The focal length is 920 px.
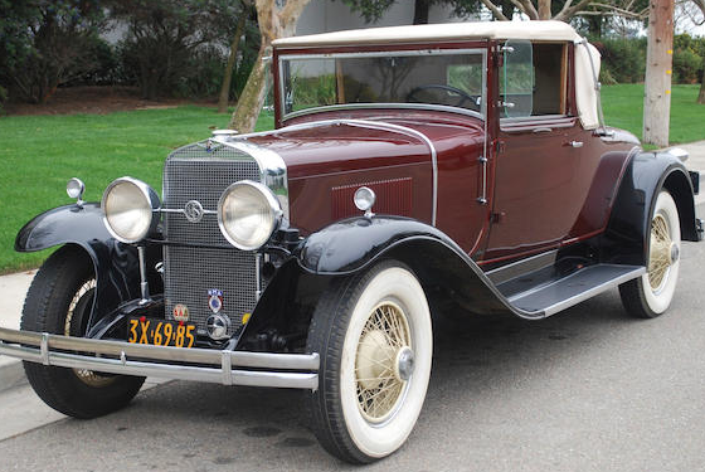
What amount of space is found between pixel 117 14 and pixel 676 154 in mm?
14835

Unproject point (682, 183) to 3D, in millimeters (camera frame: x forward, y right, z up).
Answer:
(6367, 2272, 364)

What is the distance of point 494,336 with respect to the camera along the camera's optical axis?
5.63 m

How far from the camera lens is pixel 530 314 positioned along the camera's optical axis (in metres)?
4.62

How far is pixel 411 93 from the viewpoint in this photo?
199 inches

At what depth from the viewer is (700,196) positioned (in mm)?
11465

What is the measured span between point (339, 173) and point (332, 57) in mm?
1295

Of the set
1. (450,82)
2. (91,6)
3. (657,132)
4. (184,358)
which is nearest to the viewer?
(184,358)

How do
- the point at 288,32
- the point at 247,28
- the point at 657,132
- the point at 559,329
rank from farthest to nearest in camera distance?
the point at 247,28
the point at 657,132
the point at 288,32
the point at 559,329

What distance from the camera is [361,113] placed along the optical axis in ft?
16.8

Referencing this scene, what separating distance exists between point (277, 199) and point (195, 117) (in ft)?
46.0

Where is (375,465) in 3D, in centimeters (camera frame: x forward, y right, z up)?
(374, 9, -93)

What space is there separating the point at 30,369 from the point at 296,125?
1915mm

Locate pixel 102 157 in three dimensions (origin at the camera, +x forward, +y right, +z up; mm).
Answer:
(10878, -2965, 926)

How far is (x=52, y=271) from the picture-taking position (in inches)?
164

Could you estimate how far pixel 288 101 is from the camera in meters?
5.39

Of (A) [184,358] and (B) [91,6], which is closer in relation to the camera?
(A) [184,358]

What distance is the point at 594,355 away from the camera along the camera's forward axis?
524 centimetres

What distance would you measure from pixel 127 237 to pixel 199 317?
18.9 inches

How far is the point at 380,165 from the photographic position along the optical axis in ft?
14.1

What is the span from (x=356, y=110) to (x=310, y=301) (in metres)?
1.47

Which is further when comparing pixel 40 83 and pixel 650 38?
pixel 40 83

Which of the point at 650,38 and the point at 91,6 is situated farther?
the point at 91,6
